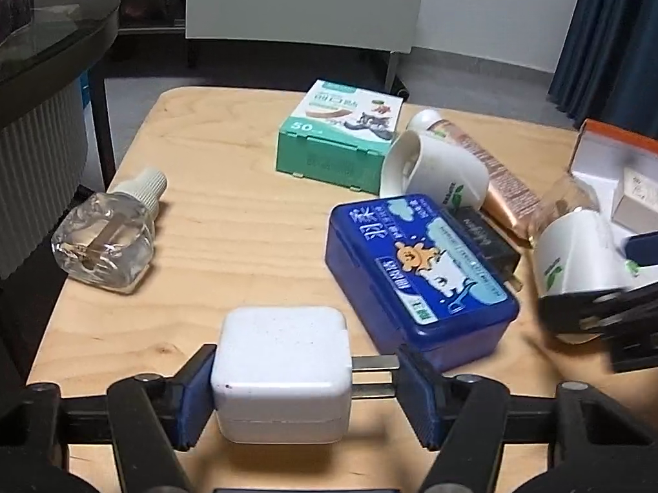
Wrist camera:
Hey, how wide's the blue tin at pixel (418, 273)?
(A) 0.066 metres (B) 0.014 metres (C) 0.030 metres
(A) 0.066 metres
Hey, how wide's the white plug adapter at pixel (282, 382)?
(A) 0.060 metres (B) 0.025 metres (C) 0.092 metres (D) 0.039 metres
(D) 0.039 metres
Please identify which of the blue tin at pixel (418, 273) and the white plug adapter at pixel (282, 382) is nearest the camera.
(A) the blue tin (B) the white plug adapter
(B) the white plug adapter
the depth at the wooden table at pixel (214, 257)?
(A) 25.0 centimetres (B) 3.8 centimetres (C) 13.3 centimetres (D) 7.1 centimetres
(A) 25.0 centimetres
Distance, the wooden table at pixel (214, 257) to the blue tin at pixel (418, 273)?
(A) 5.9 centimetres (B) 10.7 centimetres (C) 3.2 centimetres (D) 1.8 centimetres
(B) 10.7 centimetres
